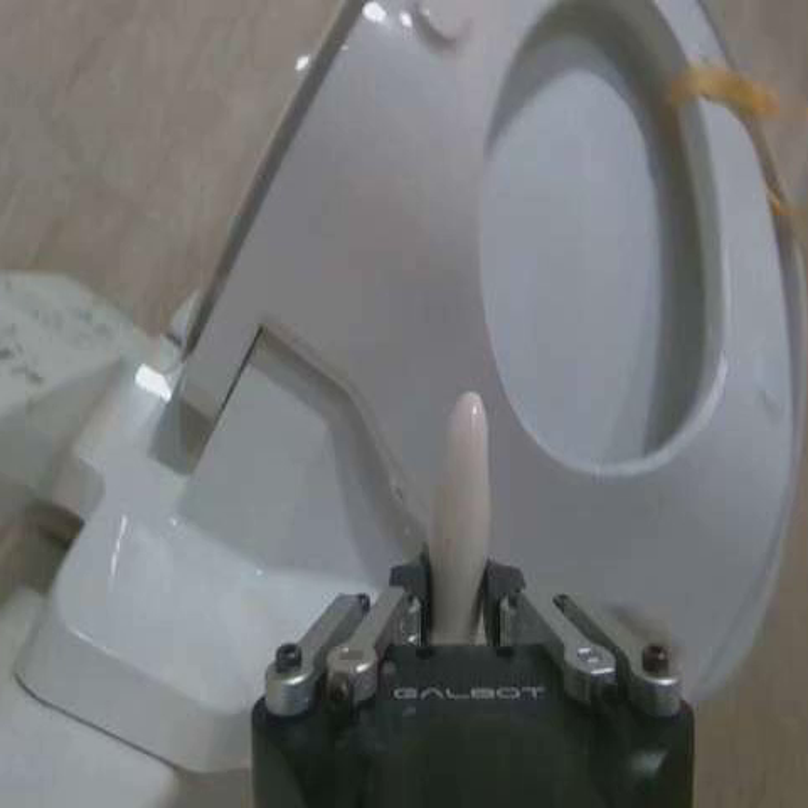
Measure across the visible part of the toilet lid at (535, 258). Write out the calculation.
Actual span ~ 37.4 cm
Edges: (292, 118), (798, 409)
Apparent span = sqrt((798 - 292)**2 + (409 - 118)**2) = 584 px
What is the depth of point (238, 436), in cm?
28.5
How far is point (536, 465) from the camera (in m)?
0.32
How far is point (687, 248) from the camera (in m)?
0.42
